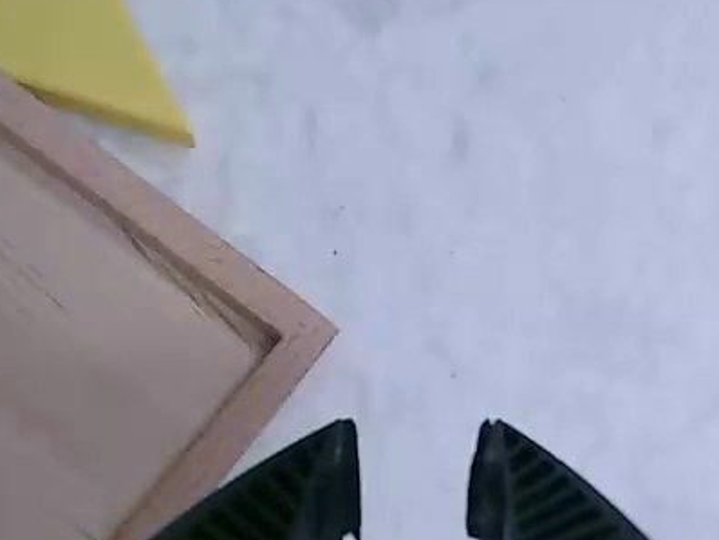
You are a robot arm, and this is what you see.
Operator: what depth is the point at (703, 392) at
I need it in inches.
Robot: 7.9 in
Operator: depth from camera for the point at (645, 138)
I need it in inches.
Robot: 8.7 in
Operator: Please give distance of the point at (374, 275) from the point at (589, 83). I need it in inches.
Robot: 3.3 in
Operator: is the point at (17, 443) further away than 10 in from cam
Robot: no
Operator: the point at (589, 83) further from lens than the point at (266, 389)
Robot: yes
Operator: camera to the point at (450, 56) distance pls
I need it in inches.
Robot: 8.6 in
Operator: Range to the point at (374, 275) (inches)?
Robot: 7.8 in
